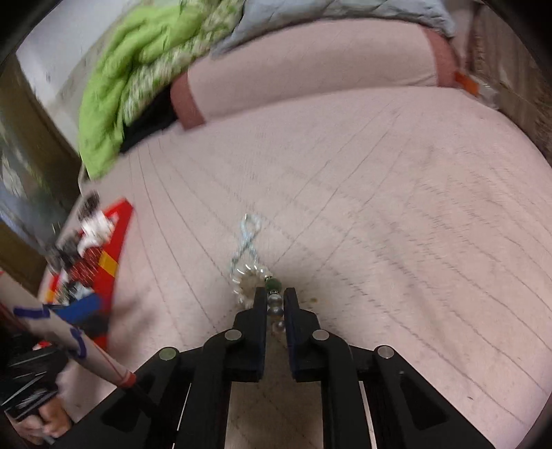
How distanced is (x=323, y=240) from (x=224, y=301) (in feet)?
0.327

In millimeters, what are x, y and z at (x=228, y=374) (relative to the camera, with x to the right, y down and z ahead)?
(-16, 48, 64)

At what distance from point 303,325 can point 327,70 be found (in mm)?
503

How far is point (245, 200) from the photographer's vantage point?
23.6cm

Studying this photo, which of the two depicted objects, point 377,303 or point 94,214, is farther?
point 94,214

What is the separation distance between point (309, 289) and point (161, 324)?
146 mm

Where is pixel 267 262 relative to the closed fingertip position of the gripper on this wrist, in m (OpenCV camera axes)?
(-0.006, -0.016, 0.053)

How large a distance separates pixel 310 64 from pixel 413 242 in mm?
441

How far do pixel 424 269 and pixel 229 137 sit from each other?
36.3cm

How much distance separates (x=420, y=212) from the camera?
15.8 cm

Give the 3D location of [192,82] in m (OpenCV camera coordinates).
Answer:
(-0.206, -0.401, 0.408)

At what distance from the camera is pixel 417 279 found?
0.130 meters

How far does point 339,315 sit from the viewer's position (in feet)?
0.455

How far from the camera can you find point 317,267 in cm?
16.6

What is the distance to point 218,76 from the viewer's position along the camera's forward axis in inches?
15.45

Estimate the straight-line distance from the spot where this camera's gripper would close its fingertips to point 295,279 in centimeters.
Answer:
4.0

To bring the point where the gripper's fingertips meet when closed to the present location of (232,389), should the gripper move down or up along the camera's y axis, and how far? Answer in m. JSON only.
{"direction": "down", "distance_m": 0.074}

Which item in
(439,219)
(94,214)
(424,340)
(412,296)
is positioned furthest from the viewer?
(94,214)

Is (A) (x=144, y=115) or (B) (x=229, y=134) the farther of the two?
(A) (x=144, y=115)

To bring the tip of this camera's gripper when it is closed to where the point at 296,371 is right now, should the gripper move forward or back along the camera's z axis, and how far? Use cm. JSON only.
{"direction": "back", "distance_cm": 6.5}

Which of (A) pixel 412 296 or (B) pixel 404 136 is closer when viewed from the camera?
(A) pixel 412 296

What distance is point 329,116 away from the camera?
30.0 centimetres

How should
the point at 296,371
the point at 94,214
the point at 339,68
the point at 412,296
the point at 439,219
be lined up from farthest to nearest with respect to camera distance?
the point at 94,214 → the point at 339,68 → the point at 439,219 → the point at 412,296 → the point at 296,371

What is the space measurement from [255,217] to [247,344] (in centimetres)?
15.6

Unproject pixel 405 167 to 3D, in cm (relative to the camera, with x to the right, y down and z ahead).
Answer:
(14.6, -7.8, 19.1)

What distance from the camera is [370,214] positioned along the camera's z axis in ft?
0.577

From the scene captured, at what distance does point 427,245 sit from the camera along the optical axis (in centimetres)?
14.1
